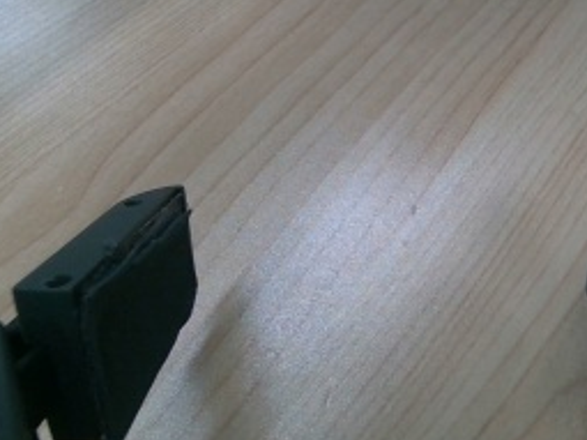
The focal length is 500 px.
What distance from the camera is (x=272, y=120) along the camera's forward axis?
0.14 metres

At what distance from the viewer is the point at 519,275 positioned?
115mm

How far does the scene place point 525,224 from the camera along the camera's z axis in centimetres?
12.0

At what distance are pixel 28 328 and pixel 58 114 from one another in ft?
0.32

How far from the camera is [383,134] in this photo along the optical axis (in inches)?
5.38

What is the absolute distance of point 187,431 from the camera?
11.0 centimetres

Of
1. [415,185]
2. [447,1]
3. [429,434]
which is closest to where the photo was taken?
[429,434]

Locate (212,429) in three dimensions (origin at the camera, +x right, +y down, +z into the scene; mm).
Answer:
(-17, 45, 109)

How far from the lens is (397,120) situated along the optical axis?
0.14 meters

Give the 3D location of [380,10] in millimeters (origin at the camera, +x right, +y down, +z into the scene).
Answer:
(28, -67, 157)

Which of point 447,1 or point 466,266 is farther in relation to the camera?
point 447,1

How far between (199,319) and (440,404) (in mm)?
58

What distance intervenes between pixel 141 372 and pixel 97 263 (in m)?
0.02

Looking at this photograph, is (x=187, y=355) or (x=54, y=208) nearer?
(x=187, y=355)

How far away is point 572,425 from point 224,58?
0.13m

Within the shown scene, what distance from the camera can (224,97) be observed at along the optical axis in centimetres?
14.8

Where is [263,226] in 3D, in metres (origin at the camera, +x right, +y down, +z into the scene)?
(-0.007, 0.002, 0.128)

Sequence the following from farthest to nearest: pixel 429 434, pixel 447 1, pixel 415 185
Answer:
pixel 447 1
pixel 415 185
pixel 429 434

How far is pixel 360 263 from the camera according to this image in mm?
121

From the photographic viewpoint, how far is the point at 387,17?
156 millimetres

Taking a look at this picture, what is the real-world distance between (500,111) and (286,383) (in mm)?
93
